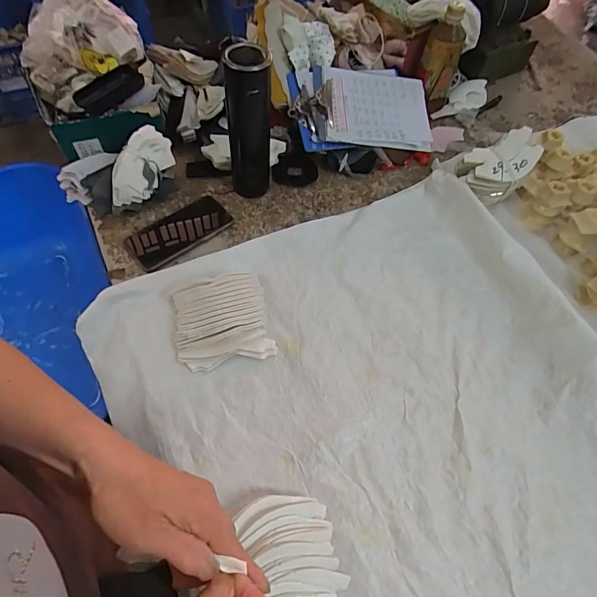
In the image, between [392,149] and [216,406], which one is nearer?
[216,406]

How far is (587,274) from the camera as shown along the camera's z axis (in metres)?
0.652

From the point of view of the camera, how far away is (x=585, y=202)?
0.664m

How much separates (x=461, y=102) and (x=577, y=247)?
0.407 m

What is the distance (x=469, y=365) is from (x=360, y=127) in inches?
18.11

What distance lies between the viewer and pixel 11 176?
807mm

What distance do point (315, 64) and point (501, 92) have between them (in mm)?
459

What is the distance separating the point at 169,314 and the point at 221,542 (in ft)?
1.143

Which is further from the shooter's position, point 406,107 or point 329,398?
point 406,107

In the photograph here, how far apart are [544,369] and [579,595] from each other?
0.839ft

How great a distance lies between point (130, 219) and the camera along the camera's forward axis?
2.133 ft

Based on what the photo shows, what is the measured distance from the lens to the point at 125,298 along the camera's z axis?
0.571 m

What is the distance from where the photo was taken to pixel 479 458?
0.496m

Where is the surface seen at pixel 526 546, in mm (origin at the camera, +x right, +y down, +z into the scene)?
(258, 281, 450)

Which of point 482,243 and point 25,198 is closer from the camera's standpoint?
point 482,243

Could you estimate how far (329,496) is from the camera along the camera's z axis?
18.31 inches

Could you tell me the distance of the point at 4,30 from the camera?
1.801 meters

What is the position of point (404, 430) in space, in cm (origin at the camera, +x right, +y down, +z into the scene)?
(13.5, 16.9, 50.7)

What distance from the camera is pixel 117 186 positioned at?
60.1cm

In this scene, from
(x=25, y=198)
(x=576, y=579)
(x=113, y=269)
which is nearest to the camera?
(x=576, y=579)

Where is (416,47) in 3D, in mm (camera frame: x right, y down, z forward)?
(227, -484, 765)

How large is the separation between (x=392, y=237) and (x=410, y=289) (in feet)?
0.326

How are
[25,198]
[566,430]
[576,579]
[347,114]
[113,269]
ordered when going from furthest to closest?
[25,198] > [347,114] > [113,269] > [566,430] > [576,579]
